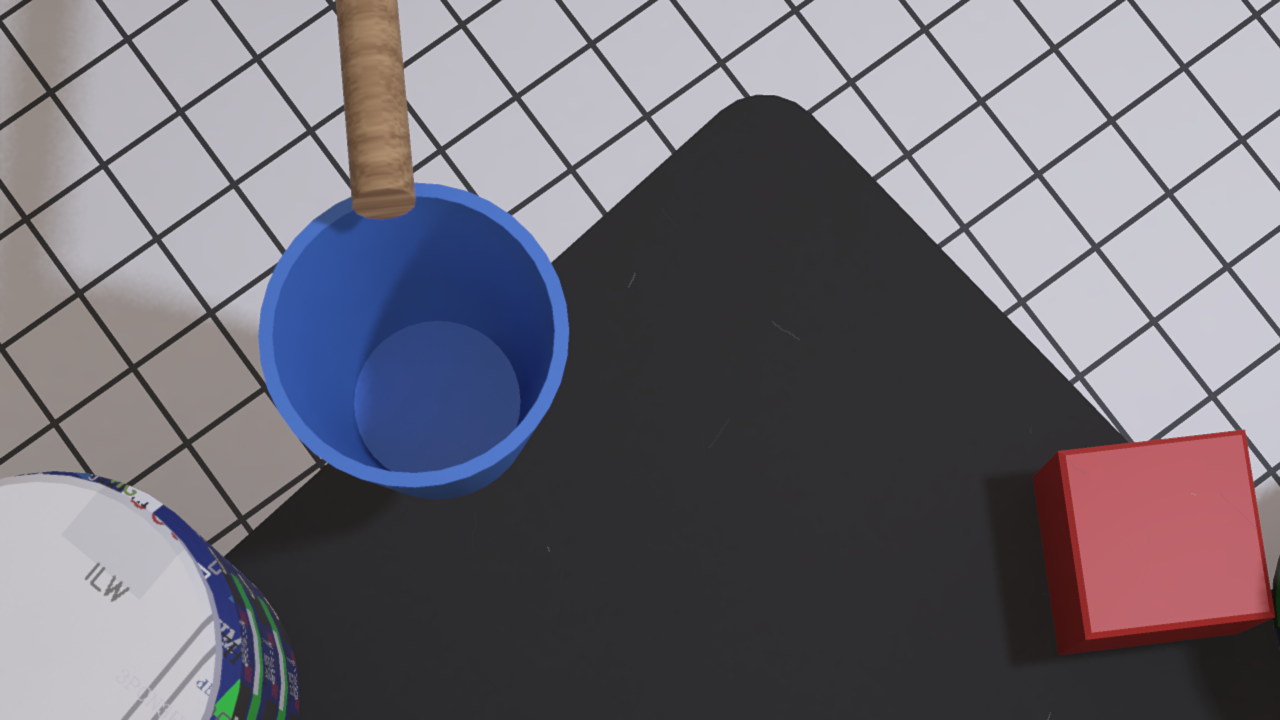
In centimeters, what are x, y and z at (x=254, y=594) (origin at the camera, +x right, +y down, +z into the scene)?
(-9.3, 5.7, 70.6)

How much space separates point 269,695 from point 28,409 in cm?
13.0

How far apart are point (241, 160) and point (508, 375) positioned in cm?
12.6

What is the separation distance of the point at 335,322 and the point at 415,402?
0.141 ft

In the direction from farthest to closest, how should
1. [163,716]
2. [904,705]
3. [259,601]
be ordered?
[904,705] → [259,601] → [163,716]

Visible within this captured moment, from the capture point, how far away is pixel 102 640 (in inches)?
24.19

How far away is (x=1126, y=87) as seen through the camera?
0.791 meters

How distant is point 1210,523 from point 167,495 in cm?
27.0

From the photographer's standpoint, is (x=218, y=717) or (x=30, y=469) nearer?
(x=218, y=717)

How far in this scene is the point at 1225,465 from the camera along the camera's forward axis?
72.4 cm

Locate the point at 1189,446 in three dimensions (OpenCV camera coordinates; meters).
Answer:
(0.137, 0.021, 0.725)

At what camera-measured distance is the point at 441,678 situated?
0.759m

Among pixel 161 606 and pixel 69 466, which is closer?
pixel 161 606

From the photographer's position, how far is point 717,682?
760 millimetres

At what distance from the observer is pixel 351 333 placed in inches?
26.76

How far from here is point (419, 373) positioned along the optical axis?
702mm

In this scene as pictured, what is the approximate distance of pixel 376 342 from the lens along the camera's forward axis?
0.700 m

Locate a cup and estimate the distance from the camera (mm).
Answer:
[415,341], 703 mm
